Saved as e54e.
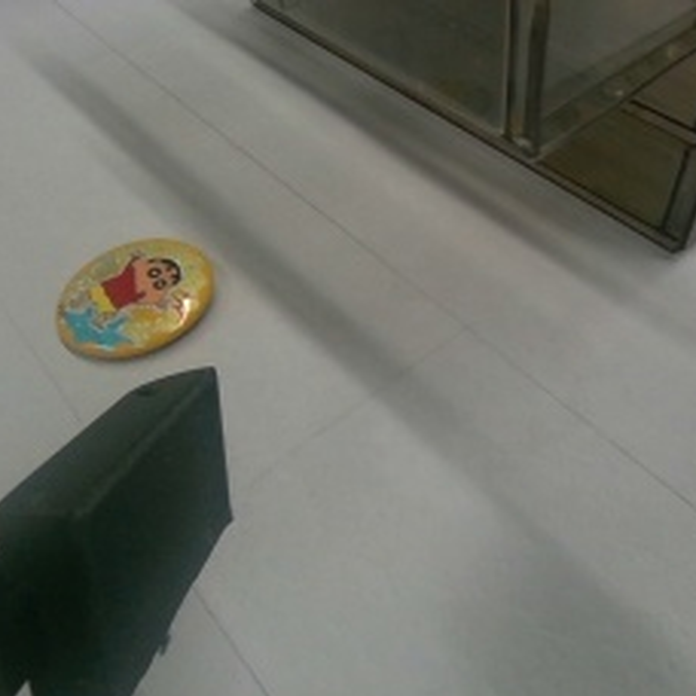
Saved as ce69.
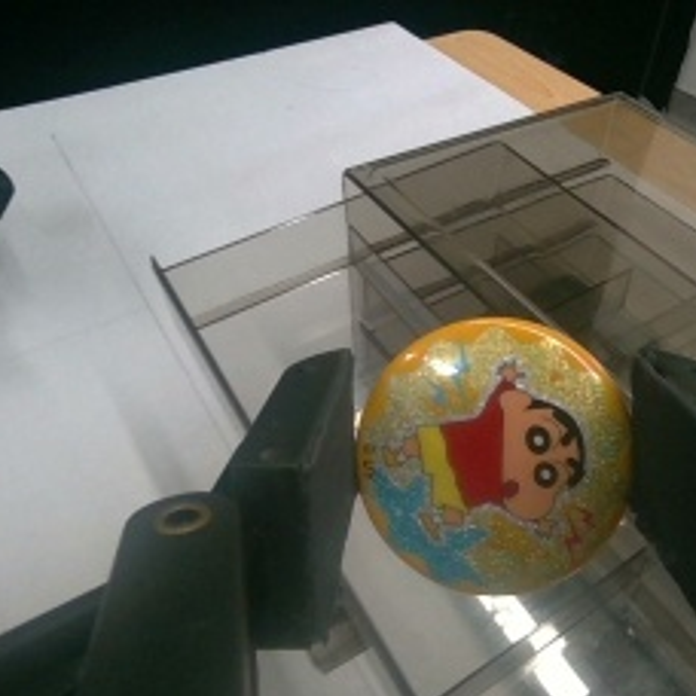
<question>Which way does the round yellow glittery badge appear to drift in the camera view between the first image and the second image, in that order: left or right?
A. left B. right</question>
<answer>B</answer>
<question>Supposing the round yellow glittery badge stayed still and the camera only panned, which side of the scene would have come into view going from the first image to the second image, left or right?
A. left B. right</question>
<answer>A</answer>
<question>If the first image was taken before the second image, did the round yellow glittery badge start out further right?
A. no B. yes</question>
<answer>A</answer>
